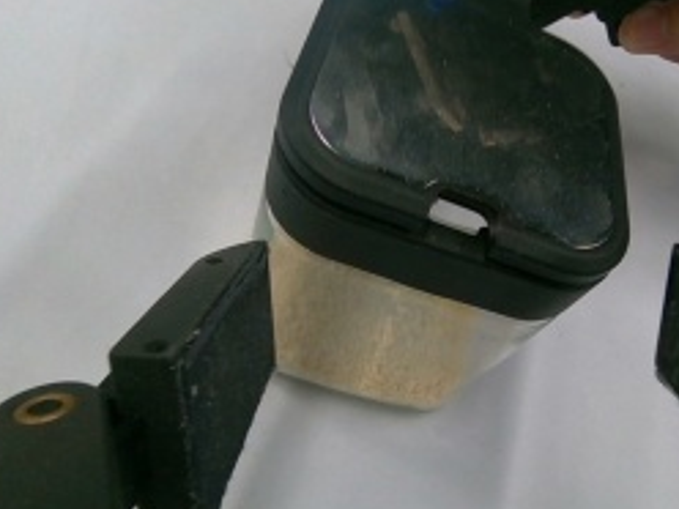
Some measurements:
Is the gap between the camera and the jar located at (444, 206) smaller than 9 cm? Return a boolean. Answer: False
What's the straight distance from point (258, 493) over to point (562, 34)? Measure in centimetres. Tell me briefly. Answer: Approximately 27.3 cm.
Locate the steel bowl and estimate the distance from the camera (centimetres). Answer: I don't see any steel bowl in this image.
